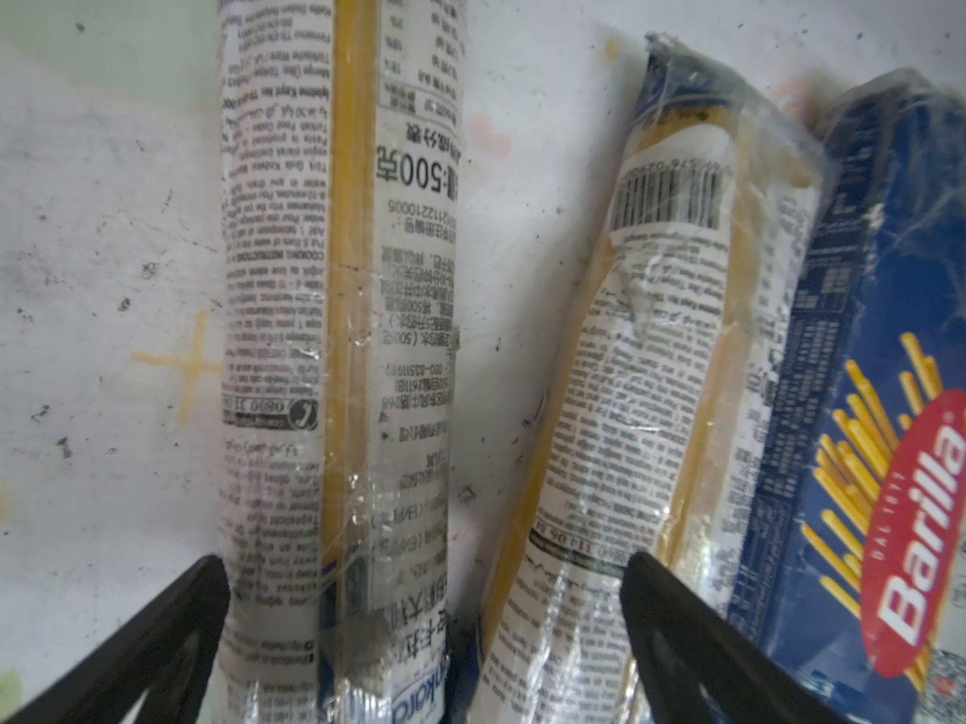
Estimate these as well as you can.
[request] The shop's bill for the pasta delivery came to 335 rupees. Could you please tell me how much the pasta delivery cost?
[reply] 335 rupees
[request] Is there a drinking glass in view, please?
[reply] No, there isn't.
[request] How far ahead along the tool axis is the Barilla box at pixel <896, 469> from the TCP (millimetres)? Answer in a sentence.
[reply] Moving straight along its axis, the tool tip reaches the level of the Barilla box at pixel <896, 469> after 31 mm.
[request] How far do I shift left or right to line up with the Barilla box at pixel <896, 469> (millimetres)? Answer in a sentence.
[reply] The sideways correction needed to align the end effector with the Barilla box at pixel <896, 469> is 143 mm right.
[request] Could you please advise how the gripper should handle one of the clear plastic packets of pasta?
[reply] Grip it gently around the middle and keep it level so the brittle pasta doesn't snap.
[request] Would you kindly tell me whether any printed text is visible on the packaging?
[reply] Yes, the packaging has plenty of printed text on it.
